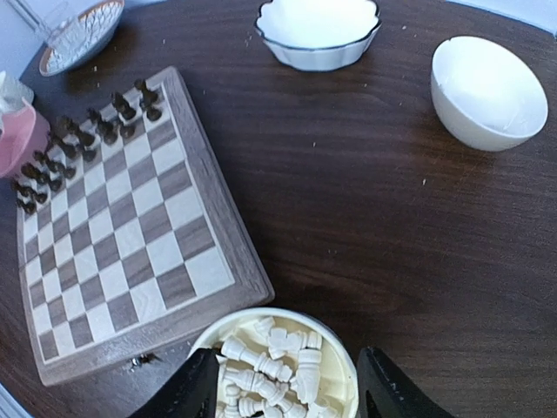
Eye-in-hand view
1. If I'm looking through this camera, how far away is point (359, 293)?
About 22.2 cm
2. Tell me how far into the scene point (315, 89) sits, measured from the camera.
About 29.3 cm
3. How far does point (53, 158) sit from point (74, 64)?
About 19.5 cm
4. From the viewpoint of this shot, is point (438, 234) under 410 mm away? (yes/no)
Yes
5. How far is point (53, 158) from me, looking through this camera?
About 30.4 cm
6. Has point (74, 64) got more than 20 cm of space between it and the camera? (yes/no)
Yes
